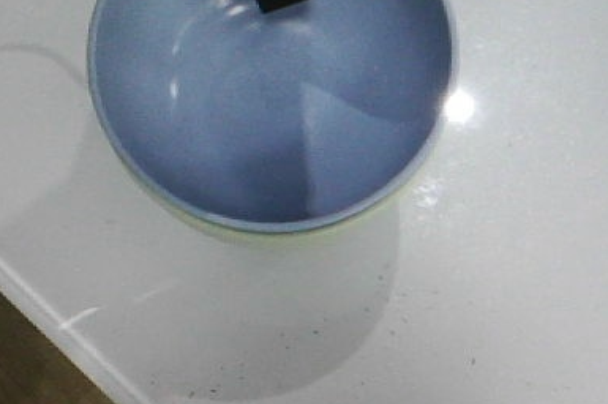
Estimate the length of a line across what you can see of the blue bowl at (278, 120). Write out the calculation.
Actual size: about 13.3 cm
Opposite edges: (89, 69), (450, 69)
Apparent size = 450 - 89 = 361 px
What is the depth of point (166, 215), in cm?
34.5
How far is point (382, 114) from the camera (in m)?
0.326
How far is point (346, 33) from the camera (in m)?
0.336
